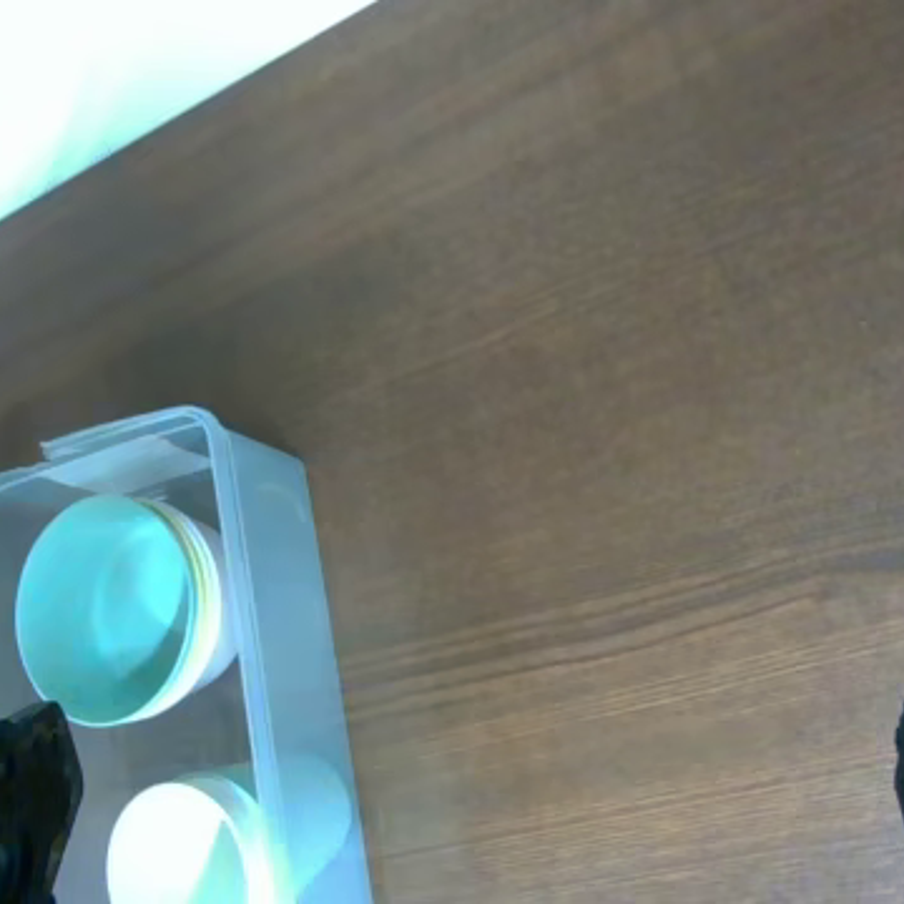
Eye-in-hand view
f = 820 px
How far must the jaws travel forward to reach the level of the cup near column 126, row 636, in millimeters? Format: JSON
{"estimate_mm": 312}
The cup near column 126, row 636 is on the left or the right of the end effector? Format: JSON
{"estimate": "left"}
